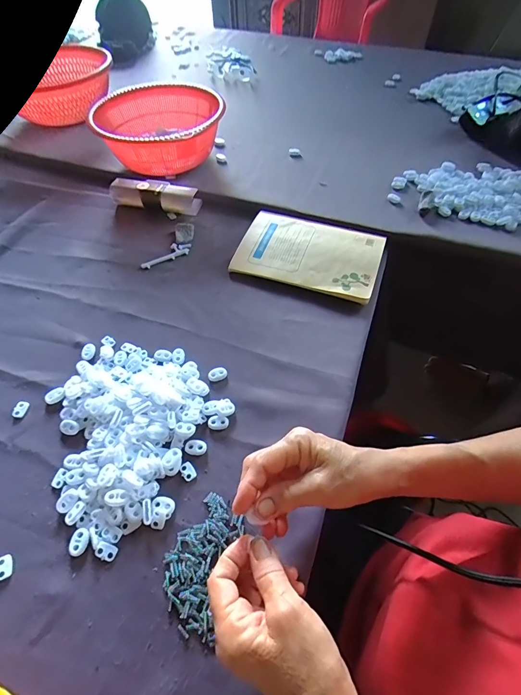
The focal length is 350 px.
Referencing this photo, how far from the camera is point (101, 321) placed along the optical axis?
0.48 meters

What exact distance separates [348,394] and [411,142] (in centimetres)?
72.7

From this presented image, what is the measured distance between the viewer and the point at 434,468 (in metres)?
0.29

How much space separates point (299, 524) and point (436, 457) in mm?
136

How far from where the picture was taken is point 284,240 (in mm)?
548

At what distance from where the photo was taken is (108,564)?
0.32 meters

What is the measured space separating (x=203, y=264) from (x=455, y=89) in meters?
0.79

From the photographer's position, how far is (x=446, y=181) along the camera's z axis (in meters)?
0.61

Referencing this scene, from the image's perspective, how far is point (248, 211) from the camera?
1.977ft

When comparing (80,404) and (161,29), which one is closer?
(80,404)

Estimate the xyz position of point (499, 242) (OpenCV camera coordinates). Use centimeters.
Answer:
(35.5, -15.6, 52.8)

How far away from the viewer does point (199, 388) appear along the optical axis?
0.40 m

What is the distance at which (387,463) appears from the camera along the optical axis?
281 mm

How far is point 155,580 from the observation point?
12.16 inches

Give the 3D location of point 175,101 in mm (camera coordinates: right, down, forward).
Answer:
(-171, -493, 710)

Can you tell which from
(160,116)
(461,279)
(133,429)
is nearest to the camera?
(133,429)

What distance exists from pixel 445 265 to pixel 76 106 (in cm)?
85.5

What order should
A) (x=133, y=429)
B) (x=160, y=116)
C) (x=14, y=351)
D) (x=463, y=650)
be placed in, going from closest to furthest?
(x=463, y=650), (x=133, y=429), (x=14, y=351), (x=160, y=116)

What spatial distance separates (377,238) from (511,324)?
285 millimetres

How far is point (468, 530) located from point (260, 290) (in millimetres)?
370

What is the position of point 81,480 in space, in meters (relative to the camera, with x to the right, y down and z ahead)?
(-0.179, 0.133, 0.355)

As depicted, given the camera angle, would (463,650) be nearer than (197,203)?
Yes
